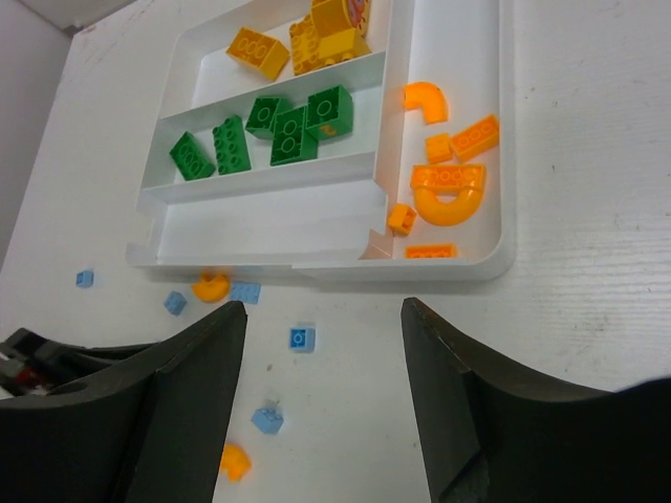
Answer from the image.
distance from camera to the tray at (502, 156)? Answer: Roughly 23.6cm
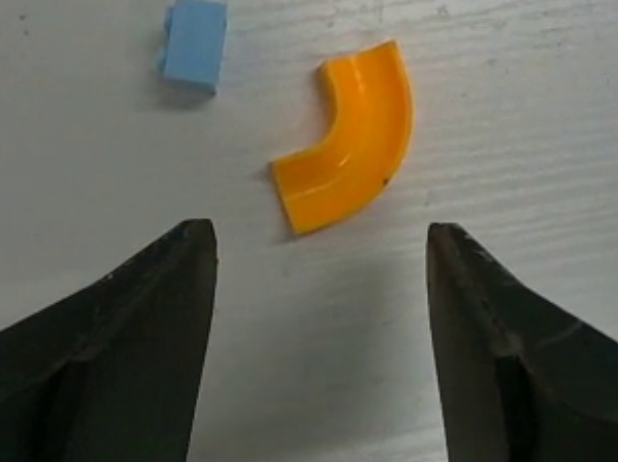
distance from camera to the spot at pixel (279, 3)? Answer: Roughly 16.6cm
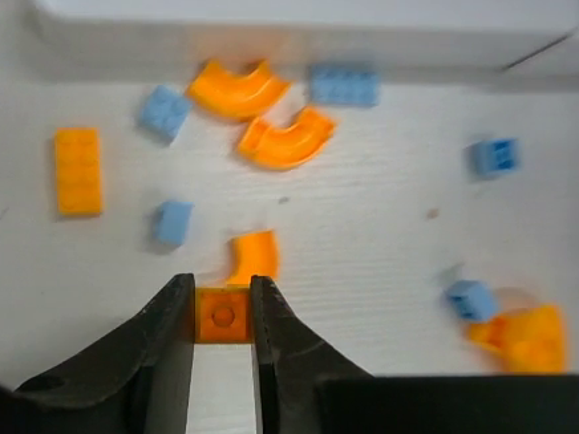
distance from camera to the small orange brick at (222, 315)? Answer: Roughly 13.3cm
